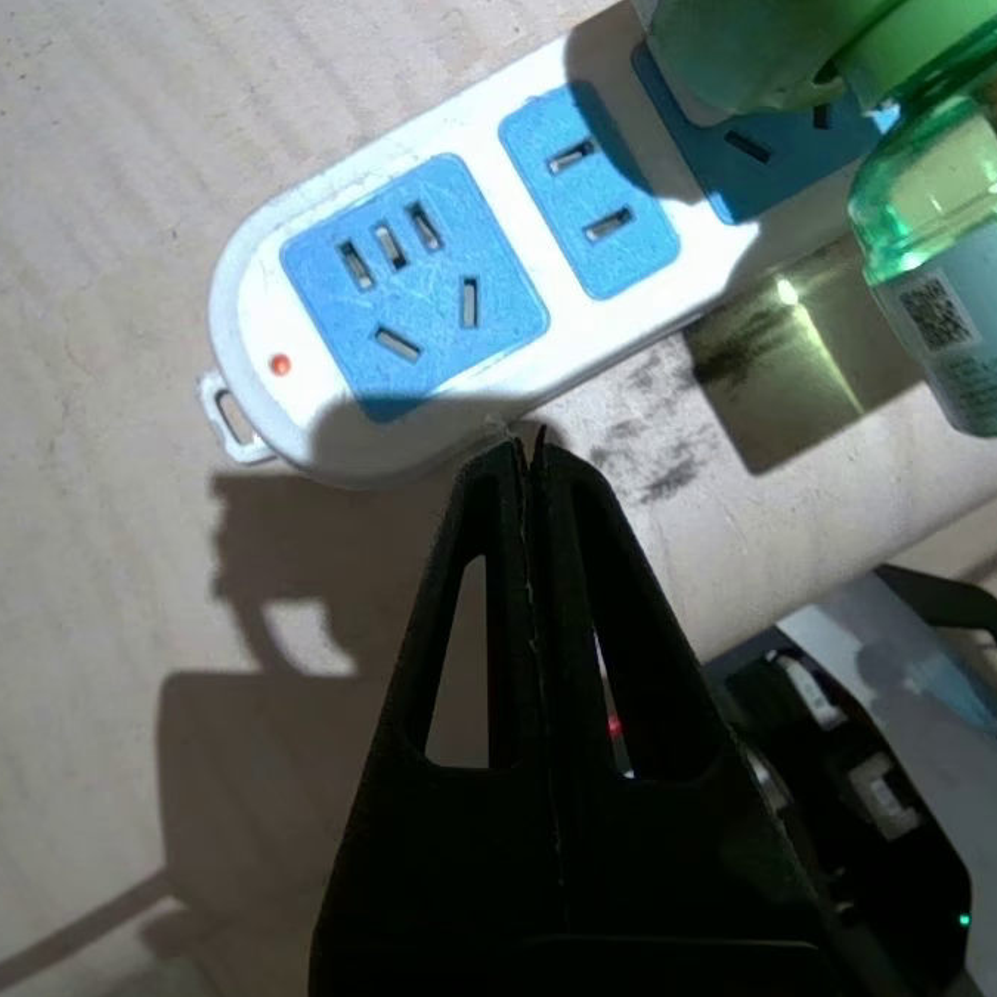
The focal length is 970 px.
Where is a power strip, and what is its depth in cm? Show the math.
Position in the image: (522, 235)
Opposite edges: (445, 102), (599, 369)
Apparent size = √((599 − 445)² + (369 − 102)²) = 308 px
Real size ≈ 5.2 cm
Depth = focal length × real size ÷ apparent size = 970 × 5.2 ÷ 308 = 16.4 cm
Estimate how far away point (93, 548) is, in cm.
20.1
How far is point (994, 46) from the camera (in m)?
0.105
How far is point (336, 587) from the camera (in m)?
0.202
